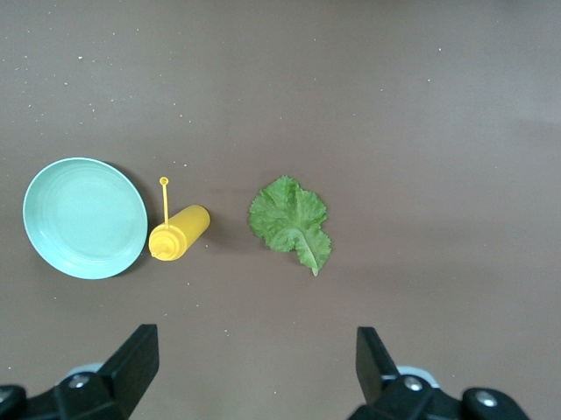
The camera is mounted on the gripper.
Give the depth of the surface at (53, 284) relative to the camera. Around 58.4 centimetres.
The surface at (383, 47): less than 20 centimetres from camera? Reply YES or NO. NO
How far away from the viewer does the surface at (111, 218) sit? Estimated at 55.4 centimetres.
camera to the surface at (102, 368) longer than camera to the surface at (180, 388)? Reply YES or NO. NO
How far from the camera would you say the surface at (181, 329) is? Roughly 59.8 centimetres from the viewpoint.
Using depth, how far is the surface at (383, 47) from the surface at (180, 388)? Somewhere around 67.8 centimetres.
